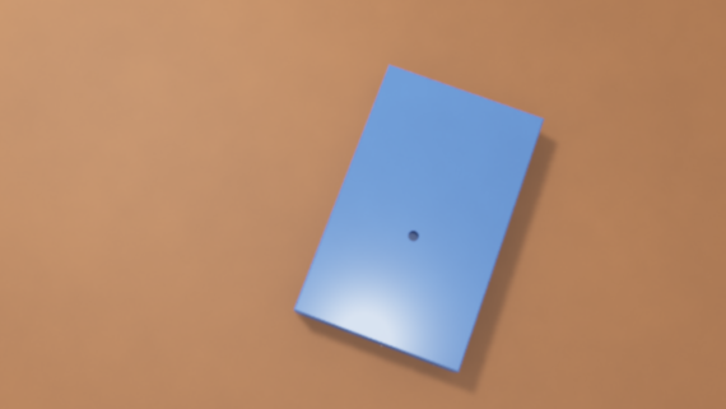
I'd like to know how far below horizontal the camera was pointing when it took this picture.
76°
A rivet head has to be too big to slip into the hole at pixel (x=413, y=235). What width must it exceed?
0.4 cm
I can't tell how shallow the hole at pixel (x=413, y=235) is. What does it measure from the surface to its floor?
0.5 cm
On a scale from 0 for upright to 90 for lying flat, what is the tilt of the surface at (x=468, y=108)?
90°
